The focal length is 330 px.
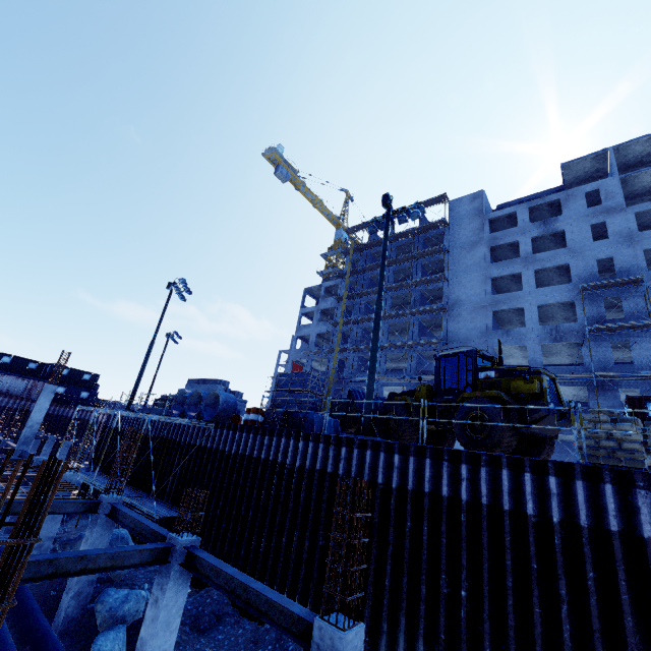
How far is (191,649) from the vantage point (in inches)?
384

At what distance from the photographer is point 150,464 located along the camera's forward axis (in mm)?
18734

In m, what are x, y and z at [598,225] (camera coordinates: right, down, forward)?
(27.01, -9.91, 32.19)

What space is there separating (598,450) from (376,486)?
19.5ft

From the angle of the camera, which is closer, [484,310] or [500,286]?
[484,310]

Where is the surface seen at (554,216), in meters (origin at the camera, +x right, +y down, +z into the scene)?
(26.14, -12.46, 37.09)

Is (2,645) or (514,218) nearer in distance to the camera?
(2,645)

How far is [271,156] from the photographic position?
59094 millimetres

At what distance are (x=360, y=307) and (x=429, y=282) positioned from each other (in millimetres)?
10135

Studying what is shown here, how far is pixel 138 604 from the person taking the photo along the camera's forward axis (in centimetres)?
1079

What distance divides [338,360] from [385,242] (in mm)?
30420

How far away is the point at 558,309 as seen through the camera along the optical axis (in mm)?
32688

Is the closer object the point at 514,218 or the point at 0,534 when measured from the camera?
the point at 0,534

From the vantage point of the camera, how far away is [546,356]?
34.0 m

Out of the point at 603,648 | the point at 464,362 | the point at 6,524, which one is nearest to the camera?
the point at 6,524

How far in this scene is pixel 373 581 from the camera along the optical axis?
9.16m

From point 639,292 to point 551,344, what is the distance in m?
7.53

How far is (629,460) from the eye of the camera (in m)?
7.77

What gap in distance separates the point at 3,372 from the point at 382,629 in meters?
51.2

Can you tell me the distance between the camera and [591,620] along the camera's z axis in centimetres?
647

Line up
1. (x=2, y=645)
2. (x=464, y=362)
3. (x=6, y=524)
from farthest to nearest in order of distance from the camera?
(x=464, y=362) → (x=2, y=645) → (x=6, y=524)

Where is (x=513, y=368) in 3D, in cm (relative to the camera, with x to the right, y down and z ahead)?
(679, 156, 1177)

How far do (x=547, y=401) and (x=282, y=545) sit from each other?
1010 cm
